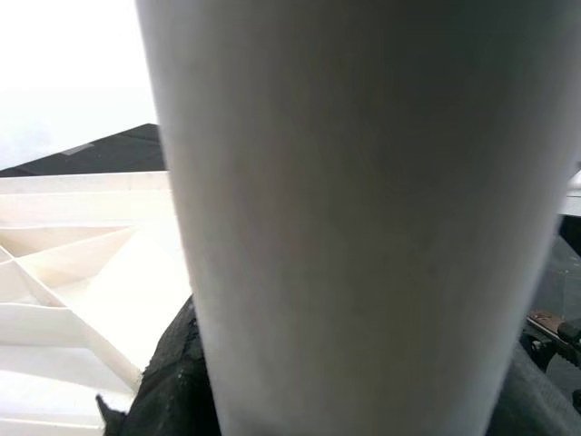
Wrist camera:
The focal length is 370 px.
how much further back is the surface at 39,157 compared to the surface at 433,402
Options: 930 mm | 593 mm
Answer: 593 mm
how much further back is the surface at 197,376 compared to the surface at 464,132
Answer: 21 mm
How far does the surface at 367,416 lie from the point of view of this shot?
Options: 134 mm | 288 mm | 29 mm | 62 mm
Answer: 62 mm
For this image, determine the depth of the surface at 467,163.
Options: 99 mm | 46 mm
Answer: 46 mm
Range to the surface at 316,385?
Options: 60 mm | 124 mm
Answer: 60 mm
need distance the surface at 367,416 to the surface at 39,157
Options: 766 mm | 518 mm | 350 mm | 1135 mm
Answer: 766 mm
